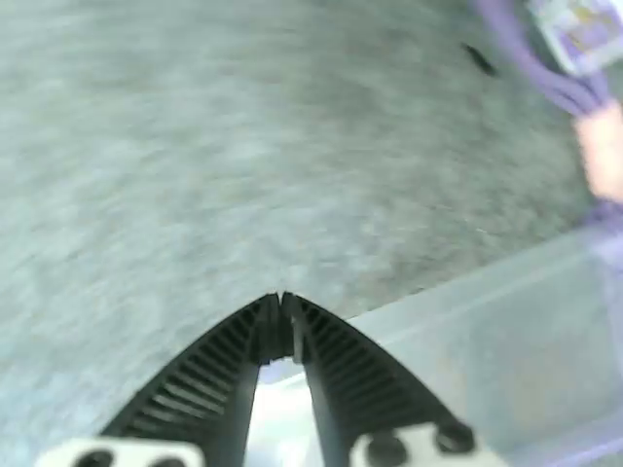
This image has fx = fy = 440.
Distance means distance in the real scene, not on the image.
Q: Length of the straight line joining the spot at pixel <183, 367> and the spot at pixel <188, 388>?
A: 0.7 cm
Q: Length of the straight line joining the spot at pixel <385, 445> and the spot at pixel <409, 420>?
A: 0.9 cm
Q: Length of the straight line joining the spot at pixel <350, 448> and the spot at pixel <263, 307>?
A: 5.3 cm
